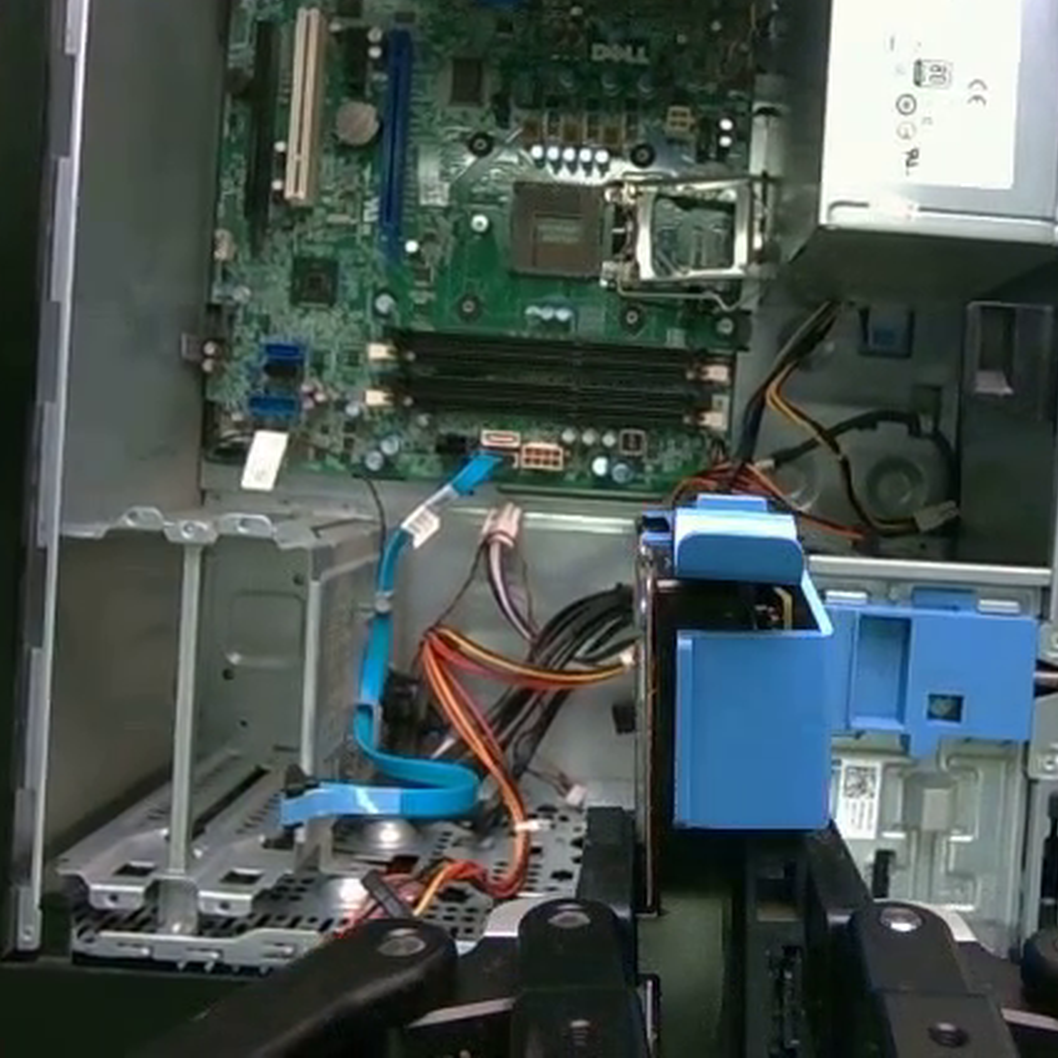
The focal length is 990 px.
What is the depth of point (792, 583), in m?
0.133
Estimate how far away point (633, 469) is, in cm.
44.8
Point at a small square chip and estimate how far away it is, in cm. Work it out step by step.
Location: (556, 217)
Edges: (511, 230), (603, 230)
Size in the image = 603 − 511 = 92 px
Actual size ≈ 4.2 cm
Distance = focal length × actual size ÷ size in the image = 990 × 4.2 ÷ 92 = 45.2 cm
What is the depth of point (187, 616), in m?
0.314
